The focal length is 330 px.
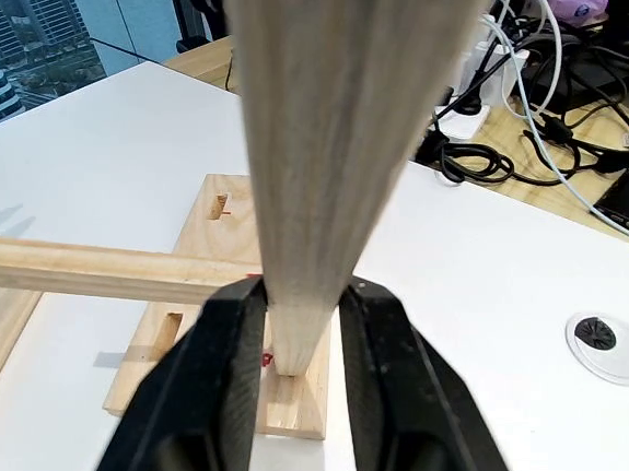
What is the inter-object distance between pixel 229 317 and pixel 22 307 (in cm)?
30.0

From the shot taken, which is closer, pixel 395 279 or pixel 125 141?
pixel 395 279

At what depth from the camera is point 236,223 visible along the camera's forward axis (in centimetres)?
29.8

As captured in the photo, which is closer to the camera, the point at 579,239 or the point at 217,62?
the point at 579,239

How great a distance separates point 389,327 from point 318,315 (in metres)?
0.03

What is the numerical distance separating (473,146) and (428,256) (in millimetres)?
166

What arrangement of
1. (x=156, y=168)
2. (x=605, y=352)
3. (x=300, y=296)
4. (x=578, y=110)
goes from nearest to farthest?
(x=300, y=296) → (x=605, y=352) → (x=156, y=168) → (x=578, y=110)

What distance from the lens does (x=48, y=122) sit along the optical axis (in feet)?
1.58

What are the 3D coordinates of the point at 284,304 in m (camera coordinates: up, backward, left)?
(-0.019, -0.089, 0.008)

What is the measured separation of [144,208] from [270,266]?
1.093 feet

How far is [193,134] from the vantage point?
45.7cm

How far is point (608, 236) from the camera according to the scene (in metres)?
0.32

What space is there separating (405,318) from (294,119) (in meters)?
0.04

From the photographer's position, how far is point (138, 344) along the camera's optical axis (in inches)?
8.63

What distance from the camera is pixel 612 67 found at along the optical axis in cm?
55.4

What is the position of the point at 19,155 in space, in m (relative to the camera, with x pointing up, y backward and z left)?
(0.103, -0.426, 0.382)

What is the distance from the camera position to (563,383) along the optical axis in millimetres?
230

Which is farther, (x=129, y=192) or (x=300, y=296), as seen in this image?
(x=129, y=192)

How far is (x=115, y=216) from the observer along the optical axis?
0.35 meters

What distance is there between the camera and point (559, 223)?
1.102 feet

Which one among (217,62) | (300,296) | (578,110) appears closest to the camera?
(300,296)

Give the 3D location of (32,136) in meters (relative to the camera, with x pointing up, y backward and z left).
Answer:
(0.137, -0.457, 0.389)

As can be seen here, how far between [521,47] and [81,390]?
0.56m
